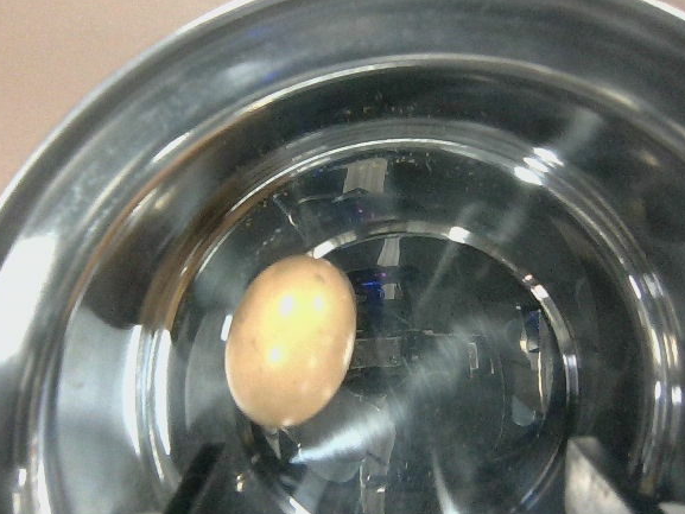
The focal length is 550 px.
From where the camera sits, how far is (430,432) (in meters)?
0.213

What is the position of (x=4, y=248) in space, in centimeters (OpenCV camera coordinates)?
(-7.6, -0.2, 12.5)

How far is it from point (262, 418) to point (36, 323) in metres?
0.077

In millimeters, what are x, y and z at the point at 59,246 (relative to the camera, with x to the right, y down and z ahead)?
(-66, -3, 130)

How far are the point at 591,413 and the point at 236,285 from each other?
0.467 feet

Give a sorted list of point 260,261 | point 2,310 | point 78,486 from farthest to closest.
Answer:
point 260,261
point 78,486
point 2,310

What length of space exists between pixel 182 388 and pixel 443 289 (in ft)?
0.345

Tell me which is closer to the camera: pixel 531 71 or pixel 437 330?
pixel 531 71

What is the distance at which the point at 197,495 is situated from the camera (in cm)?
11.9

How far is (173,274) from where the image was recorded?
18.8 cm

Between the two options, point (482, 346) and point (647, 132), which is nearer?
point (647, 132)

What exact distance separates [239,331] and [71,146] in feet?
0.268

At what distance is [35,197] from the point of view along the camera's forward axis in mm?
125

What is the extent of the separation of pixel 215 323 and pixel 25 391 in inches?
3.03

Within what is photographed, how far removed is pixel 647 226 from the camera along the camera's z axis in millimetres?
169

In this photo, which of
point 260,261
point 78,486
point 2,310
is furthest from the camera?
point 260,261

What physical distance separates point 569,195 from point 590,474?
3.66 inches

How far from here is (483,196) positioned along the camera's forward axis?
0.655 ft

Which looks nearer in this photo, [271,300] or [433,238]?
[271,300]

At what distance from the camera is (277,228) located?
0.673 feet

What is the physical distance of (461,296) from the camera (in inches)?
8.35

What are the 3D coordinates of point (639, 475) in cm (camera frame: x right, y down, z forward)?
(10.5, 7.7, 19.2)

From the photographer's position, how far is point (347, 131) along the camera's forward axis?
0.182 meters
